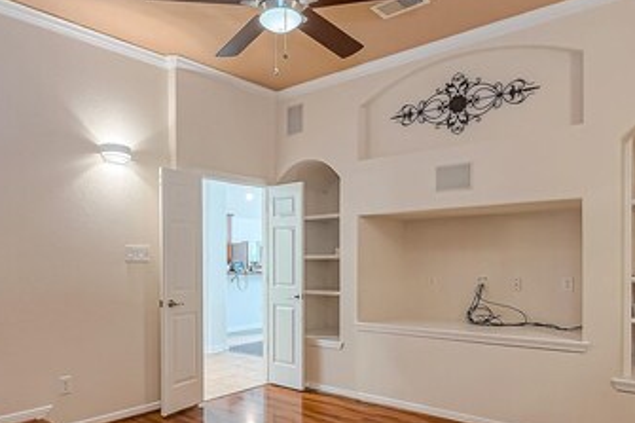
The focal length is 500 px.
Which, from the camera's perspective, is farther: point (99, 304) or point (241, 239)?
point (241, 239)

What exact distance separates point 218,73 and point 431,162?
227cm

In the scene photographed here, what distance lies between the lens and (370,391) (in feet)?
15.6

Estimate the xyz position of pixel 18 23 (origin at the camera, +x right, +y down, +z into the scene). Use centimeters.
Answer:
(-227, -140, 373)

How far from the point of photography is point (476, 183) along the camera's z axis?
432 centimetres

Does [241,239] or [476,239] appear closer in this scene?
[476,239]

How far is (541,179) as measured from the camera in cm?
402

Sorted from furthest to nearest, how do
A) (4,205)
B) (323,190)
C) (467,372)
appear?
1. (323,190)
2. (467,372)
3. (4,205)

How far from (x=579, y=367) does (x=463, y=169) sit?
1.76 meters

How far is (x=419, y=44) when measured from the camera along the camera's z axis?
4.66 m

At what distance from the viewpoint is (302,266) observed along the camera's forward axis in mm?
5318

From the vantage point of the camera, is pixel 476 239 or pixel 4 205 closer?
pixel 4 205

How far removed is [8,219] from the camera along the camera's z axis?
3.53m

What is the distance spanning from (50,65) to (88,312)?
1.99 meters

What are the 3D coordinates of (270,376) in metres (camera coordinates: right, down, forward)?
(-0.55, 1.86, 5.42)

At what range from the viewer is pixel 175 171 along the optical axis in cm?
452

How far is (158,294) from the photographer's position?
4504 millimetres

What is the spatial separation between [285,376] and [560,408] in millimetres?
2655

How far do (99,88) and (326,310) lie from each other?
3447mm

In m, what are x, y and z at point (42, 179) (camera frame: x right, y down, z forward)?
(-2.15, -0.24, 3.76)

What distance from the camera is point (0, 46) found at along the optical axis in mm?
3619

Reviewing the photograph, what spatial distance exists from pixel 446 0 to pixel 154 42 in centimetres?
240

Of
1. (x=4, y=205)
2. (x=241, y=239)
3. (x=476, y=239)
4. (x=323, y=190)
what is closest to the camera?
(x=4, y=205)
